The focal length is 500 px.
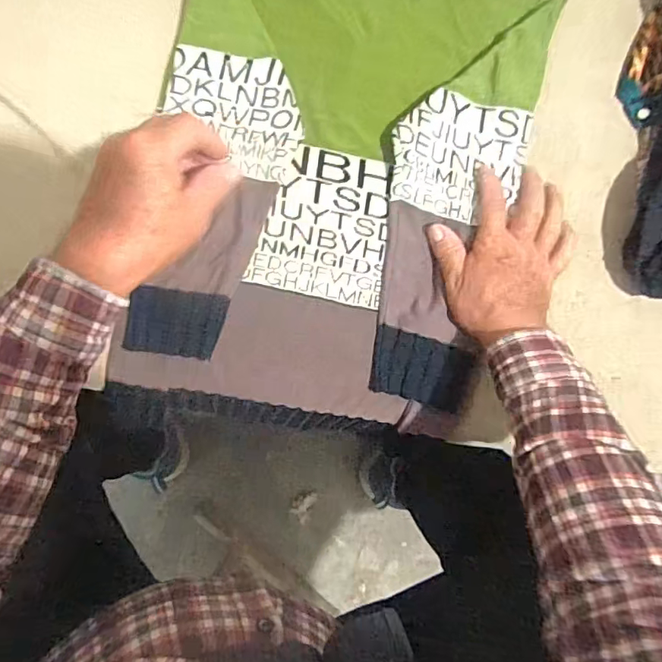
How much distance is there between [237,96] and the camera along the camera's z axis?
46.9cm

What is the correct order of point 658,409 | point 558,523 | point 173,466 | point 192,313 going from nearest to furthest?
point 558,523, point 192,313, point 658,409, point 173,466

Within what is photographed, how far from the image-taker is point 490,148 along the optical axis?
1.647 ft

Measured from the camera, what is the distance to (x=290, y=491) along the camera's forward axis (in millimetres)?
824

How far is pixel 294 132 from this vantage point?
47.0 cm

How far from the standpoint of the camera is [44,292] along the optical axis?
28.6 centimetres

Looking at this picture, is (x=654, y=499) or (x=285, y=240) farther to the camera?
(x=285, y=240)

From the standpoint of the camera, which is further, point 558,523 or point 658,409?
point 658,409

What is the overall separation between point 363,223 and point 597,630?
35.0 centimetres

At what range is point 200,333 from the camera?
1.497 feet

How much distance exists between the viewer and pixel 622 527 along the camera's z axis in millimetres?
334

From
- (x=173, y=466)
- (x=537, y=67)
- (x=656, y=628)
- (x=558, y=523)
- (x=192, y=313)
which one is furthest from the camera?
(x=173, y=466)

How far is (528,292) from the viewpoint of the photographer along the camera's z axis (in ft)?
1.518

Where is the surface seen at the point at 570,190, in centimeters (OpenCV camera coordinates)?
(24.3, -14.4, 53.7)

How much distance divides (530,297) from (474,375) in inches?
3.39

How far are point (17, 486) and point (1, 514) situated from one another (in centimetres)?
1.7

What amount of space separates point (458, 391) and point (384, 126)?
26.5cm

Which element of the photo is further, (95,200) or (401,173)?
(401,173)

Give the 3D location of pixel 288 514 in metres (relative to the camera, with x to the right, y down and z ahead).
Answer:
(-0.073, 0.297, 0.824)

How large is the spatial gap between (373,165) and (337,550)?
628 mm

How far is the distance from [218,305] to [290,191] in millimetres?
130

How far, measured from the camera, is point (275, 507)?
820 mm

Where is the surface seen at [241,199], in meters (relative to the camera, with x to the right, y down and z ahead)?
(-0.086, -0.126, 0.470)
